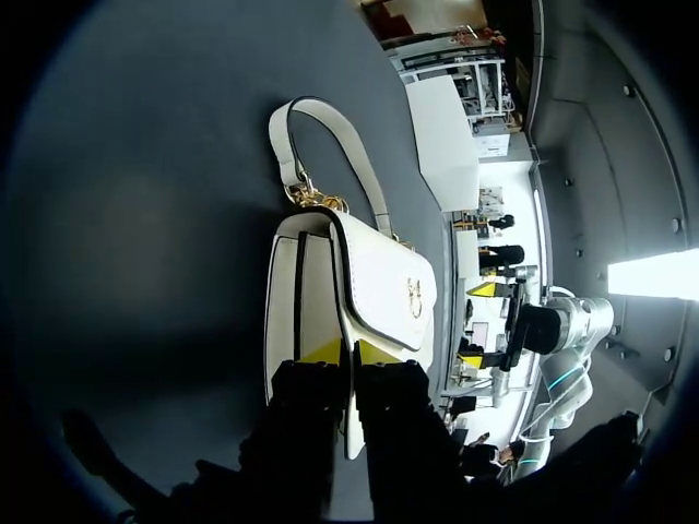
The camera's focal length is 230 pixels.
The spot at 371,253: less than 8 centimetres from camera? nope
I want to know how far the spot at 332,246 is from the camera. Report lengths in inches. 4.5 inches or so.
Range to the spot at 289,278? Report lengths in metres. Its depth is about 0.131 metres.
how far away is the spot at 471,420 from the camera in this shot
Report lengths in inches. Maybe 142.4 inches.
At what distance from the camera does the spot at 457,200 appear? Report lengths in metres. The depth is 0.652 metres.
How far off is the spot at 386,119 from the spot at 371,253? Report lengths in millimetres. Somewhere around 326 millimetres.
